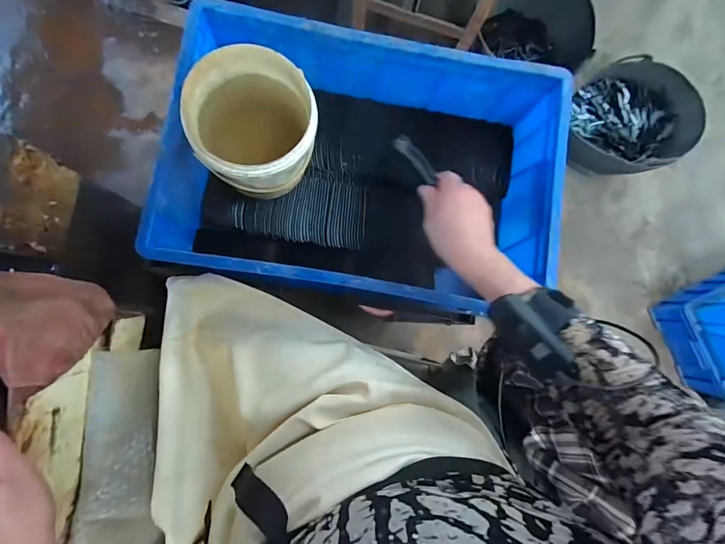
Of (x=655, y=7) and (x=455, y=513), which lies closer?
(x=455, y=513)

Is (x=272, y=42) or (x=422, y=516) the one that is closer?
(x=422, y=516)

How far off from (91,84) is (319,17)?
793mm

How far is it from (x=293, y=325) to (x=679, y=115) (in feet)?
4.892

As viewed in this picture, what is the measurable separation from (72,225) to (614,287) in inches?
65.91

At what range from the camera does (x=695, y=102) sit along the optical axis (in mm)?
1233

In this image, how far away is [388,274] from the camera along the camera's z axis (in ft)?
2.221

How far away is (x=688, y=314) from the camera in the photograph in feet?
4.191

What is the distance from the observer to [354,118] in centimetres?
61.8

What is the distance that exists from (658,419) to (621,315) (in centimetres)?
136.3

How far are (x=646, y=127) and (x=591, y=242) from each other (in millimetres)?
413

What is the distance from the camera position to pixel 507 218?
1.971 feet

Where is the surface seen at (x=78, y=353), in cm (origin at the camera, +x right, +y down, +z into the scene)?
(-30.2, 8.7, 38.3)

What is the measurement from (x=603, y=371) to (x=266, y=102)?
54.8 cm

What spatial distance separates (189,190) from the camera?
1.632 ft

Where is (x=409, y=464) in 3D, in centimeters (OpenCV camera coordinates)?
(3.8, 15.9, 30.7)

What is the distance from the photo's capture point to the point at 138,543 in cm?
46.0

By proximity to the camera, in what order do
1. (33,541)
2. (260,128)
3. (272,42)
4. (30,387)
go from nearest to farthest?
(33,541), (30,387), (272,42), (260,128)

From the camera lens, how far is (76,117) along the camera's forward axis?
1165 mm

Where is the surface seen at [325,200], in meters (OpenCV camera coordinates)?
(-0.061, -0.116, 0.600)

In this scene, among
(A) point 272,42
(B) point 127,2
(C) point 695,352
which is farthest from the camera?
(C) point 695,352

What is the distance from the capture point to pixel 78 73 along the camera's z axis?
3.966ft

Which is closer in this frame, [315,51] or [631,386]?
[631,386]
